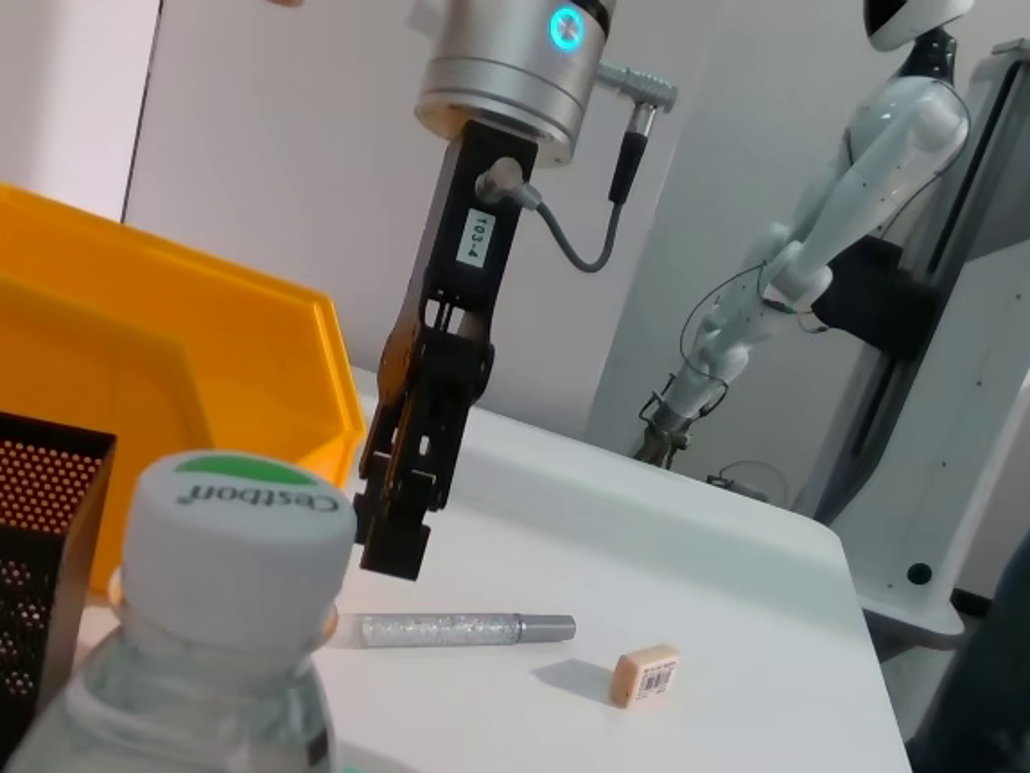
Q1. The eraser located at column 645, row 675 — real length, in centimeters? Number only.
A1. 3.5

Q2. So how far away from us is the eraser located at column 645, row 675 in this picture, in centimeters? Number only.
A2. 48.3

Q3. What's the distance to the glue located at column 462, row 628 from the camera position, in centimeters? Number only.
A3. 49.0

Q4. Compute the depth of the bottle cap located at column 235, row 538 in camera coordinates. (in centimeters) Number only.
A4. 14.6

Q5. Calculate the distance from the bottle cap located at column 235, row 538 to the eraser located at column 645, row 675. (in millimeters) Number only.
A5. 360

